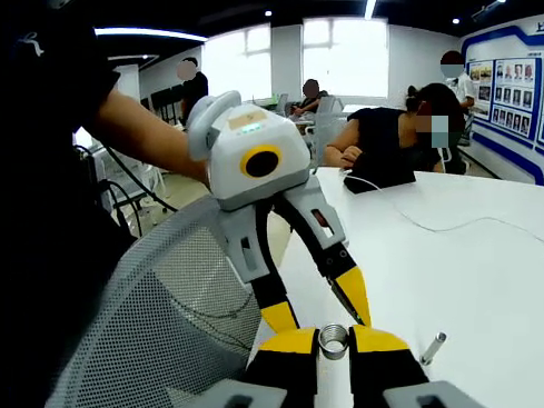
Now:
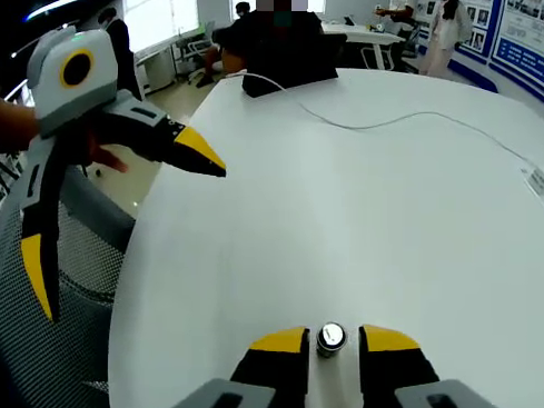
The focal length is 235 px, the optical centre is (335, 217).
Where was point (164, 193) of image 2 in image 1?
[301, 259]
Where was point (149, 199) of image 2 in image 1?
[287, 260]
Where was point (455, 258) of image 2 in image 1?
[496, 317]
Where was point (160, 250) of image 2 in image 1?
[307, 298]
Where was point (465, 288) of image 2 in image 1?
[502, 333]
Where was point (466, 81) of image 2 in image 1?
[516, 170]
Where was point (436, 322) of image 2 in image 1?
[484, 351]
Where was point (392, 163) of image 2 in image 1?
[460, 258]
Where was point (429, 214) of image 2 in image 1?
[482, 291]
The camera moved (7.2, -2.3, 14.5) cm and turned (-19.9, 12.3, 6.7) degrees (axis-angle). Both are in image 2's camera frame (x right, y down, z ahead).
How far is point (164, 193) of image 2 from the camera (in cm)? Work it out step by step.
In image 1: (301, 259)
Lens distortion: too large to triangulate
Estimated depth ≈ 23.7 cm
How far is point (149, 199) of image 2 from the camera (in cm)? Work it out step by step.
In image 1: (287, 260)
Lens distortion: too large to triangulate
Estimated depth ≈ 23.0 cm
